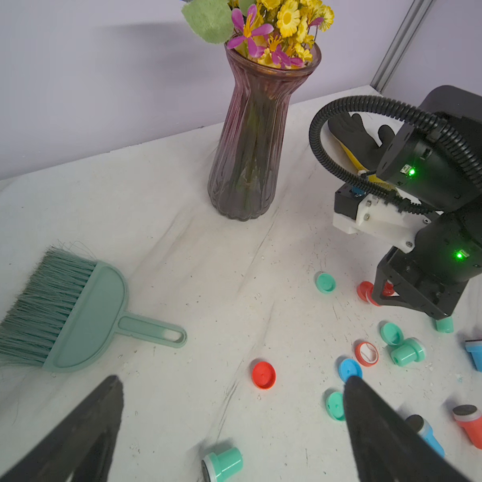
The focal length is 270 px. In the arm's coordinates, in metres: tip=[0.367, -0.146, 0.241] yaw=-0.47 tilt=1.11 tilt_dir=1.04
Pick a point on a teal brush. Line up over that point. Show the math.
Teal brush: at (74, 309)
Going straight down, the gripper lands at: (209, 429)
Error right in the picture ≈ -0.159 m
Error up in the picture ≈ 0.105 m
Picture right, in the arm's axes = (cos(yaw), sin(yaw)) = (cos(-0.47), sin(-0.47)) = (0.892, -0.453)
Picture up, in the arm's axes = (-sin(yaw), cos(yaw)) = (0.453, 0.892)
Move = error right * picture right + error up * picture up = -0.159 * (0.892, -0.453) + 0.105 * (0.453, 0.892) = (-0.094, 0.166) m
Goal = tip + move = (0.367, -0.146) + (-0.094, 0.166) = (0.273, 0.020) m
Length of the move = sqrt((-0.094)^2 + 0.166^2) = 0.191 m
Lined up before the move (within 0.02 m)? 0.191 >= 0.02, so no
